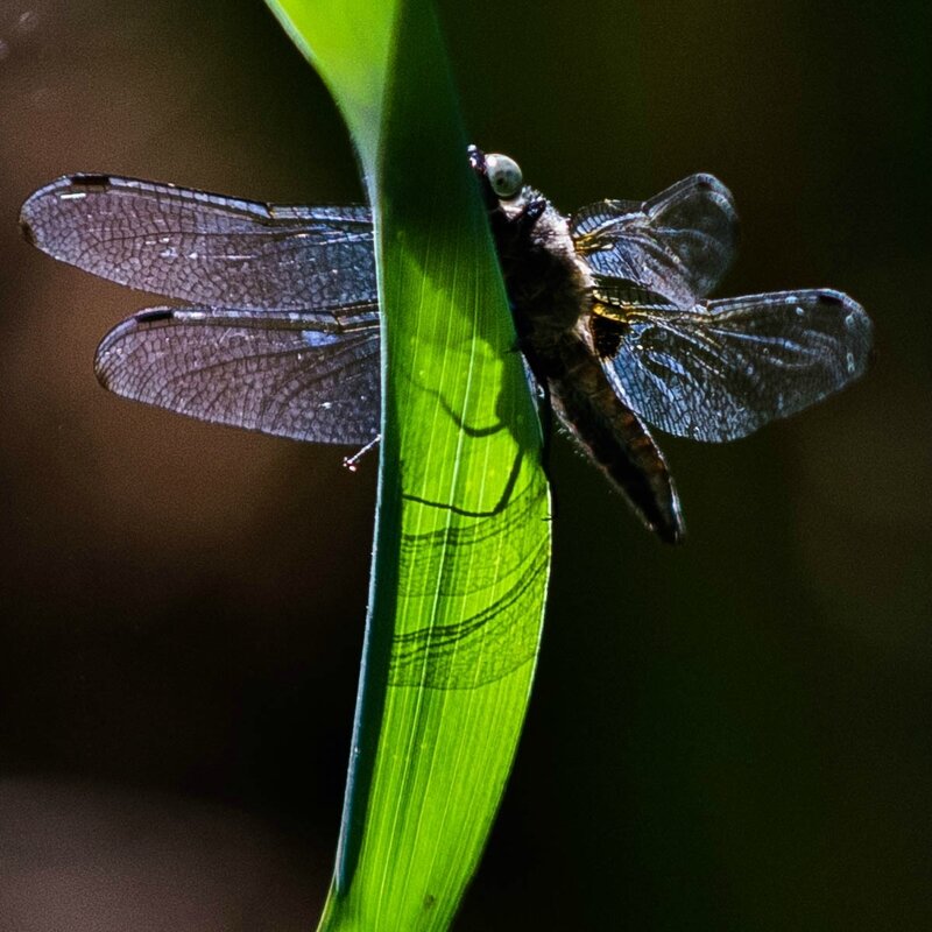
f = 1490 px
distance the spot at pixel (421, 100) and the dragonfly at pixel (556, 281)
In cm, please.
4.2 cm
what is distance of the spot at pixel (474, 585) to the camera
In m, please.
0.089 m
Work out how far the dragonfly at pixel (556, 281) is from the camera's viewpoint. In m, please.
0.118 m
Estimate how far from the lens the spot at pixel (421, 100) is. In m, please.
0.077 m
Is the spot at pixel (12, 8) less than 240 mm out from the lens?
Yep
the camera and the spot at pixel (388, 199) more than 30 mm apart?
Yep
